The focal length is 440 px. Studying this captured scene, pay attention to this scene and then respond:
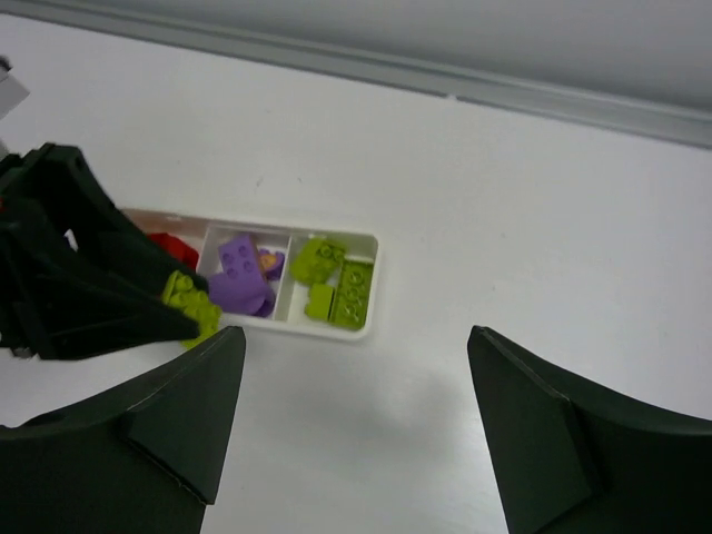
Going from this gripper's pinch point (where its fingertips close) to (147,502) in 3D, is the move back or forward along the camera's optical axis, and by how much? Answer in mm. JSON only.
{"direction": "back", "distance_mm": 67}

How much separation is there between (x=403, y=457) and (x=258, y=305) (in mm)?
186

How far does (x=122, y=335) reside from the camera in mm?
262

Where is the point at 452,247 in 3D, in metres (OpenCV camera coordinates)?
(0.086, -0.024, 0.429)

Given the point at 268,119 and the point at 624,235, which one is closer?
the point at 624,235

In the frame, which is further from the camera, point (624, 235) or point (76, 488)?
point (624, 235)

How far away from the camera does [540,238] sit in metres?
0.420

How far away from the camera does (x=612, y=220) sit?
1.364 feet

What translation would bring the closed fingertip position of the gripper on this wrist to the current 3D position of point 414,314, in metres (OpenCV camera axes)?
(0.050, 0.018, 0.267)

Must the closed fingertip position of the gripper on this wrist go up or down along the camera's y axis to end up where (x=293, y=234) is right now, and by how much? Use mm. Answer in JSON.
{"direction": "up", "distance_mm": 57}

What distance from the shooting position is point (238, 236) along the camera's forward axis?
44.0 cm

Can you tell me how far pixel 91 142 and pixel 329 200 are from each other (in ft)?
1.036

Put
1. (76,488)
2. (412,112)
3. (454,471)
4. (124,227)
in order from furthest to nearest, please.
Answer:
1. (412,112)
2. (454,471)
3. (124,227)
4. (76,488)

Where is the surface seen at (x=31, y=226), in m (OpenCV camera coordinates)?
(-0.159, -0.022, 0.207)

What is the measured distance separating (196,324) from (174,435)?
19.8cm

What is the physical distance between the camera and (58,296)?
232 mm

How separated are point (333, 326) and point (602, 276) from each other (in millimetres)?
253

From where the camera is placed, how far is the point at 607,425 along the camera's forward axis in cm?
6.7

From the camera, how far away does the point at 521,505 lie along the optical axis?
10.3 cm

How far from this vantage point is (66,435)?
0.061 meters

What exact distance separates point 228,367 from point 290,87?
1.498 feet

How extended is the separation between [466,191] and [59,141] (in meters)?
0.498

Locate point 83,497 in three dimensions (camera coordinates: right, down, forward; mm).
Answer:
(-41, 33, 63)

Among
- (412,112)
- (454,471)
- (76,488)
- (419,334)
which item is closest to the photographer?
(76,488)

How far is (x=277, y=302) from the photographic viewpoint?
0.397 metres

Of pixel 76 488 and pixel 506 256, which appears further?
pixel 506 256

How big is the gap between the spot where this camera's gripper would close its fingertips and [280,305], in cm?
26.6
